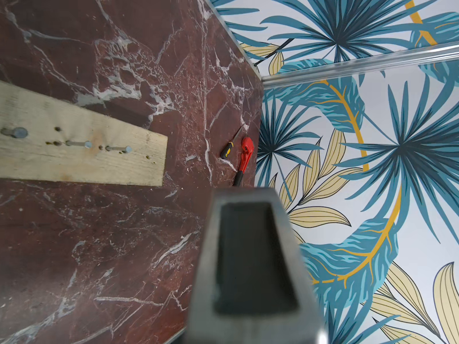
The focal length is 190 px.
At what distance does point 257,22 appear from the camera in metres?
0.54

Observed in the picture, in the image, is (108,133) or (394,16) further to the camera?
(394,16)

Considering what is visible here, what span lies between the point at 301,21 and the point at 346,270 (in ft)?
2.30

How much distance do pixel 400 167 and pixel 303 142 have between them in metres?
0.30

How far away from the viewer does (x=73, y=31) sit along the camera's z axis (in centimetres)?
25.4

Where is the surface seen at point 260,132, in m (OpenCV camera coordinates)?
(0.131, -0.155, 0.801)

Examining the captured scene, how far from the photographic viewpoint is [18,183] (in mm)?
223

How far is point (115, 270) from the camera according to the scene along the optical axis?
0.32m

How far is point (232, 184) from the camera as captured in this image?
60.2cm

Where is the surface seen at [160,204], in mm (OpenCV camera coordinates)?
(-130, 58, 378)

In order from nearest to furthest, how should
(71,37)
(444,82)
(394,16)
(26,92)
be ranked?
(26,92) → (71,37) → (394,16) → (444,82)

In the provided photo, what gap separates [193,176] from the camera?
1.477ft

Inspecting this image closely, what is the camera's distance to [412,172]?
0.52m

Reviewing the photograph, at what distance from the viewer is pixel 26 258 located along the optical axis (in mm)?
231

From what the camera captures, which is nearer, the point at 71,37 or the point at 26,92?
the point at 26,92

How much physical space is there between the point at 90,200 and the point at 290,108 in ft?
2.26

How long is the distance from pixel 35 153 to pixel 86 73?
0.409 feet

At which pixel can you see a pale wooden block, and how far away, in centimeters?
(66, 142), 22.1 centimeters
